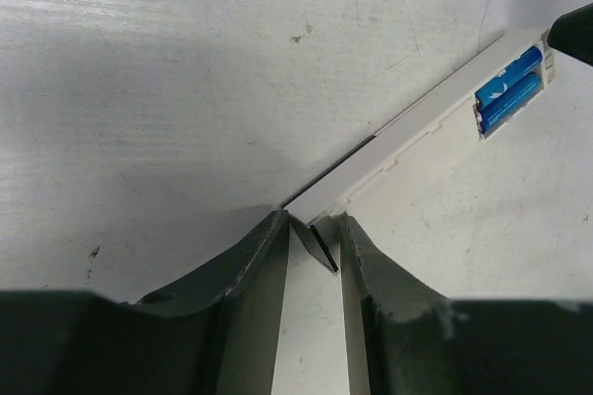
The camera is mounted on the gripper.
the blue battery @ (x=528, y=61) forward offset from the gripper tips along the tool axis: 7.8 centimeters
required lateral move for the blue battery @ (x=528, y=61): right
